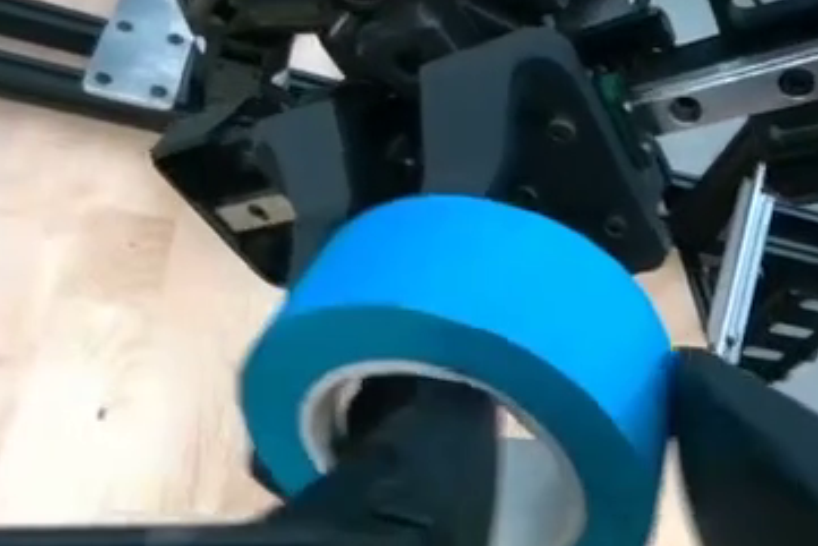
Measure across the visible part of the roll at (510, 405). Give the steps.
Physical size ≈ 5.2 cm
Endpoints: (293, 288), (658, 485)
Size in pixels = √((658 − 293)² + (485 − 288)²) = 415 px
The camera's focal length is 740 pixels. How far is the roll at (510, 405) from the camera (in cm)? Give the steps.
Distance = focal length × physical size ÷ size in pixels = 740 × 5.2 ÷ 415 = 9.3 cm
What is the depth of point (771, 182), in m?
0.150
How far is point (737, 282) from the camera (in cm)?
54.9
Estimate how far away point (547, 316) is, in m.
0.087
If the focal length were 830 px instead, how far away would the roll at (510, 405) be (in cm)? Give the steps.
Distance = focal length × physical size ÷ size in pixels = 830 × 5.2 ÷ 415 = 10.4 cm
